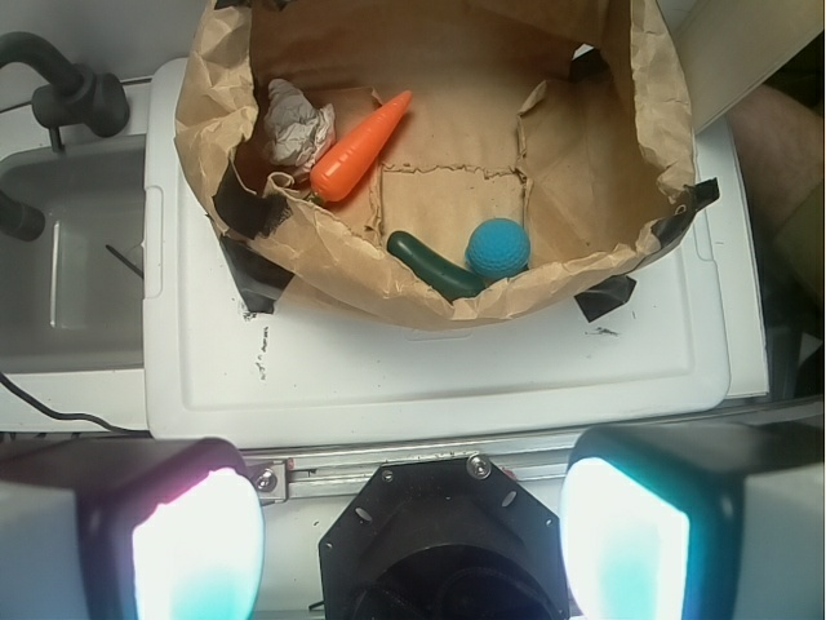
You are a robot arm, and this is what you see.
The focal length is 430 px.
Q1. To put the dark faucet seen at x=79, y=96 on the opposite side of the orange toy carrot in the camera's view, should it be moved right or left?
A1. Right.

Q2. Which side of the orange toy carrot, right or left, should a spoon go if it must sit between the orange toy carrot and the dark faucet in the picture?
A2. Left.

